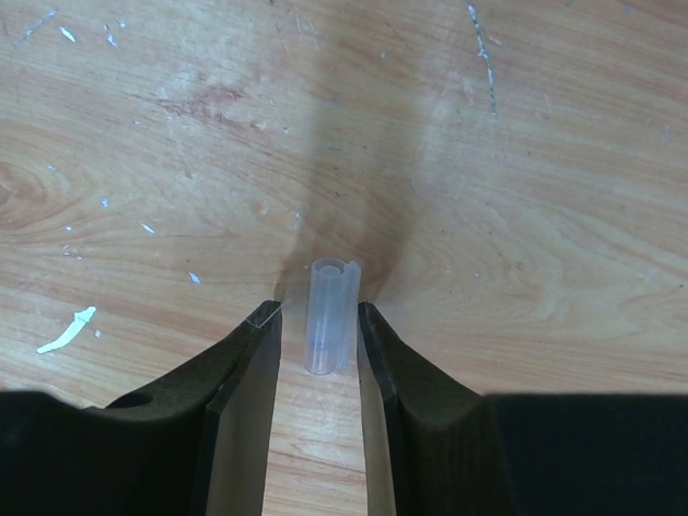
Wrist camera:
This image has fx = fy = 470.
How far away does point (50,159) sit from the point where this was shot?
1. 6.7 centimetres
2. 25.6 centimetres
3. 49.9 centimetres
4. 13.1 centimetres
4
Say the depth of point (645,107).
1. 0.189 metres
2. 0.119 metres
2
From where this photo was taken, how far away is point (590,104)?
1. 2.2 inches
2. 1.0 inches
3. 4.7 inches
3
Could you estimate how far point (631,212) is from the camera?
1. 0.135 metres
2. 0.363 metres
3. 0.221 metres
1
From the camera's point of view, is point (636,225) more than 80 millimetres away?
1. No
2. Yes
2
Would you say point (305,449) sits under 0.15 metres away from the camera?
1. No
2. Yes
1
